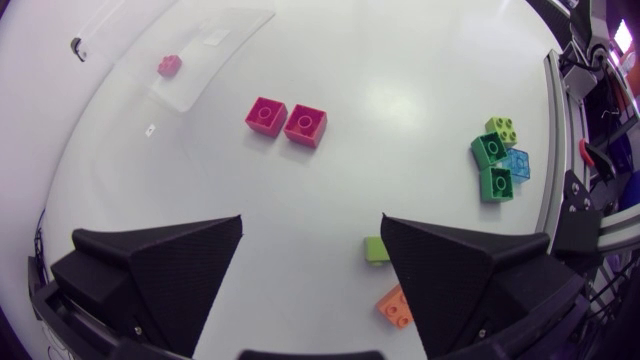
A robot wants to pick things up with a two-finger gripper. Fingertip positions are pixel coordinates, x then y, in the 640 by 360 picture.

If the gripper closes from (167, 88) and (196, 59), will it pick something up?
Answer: No

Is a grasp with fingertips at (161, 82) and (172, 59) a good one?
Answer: Yes

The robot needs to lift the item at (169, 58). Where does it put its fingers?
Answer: [[158, 81], [185, 55]]

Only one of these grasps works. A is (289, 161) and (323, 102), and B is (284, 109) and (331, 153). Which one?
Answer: A

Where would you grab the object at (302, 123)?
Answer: [[301, 101], [312, 163]]

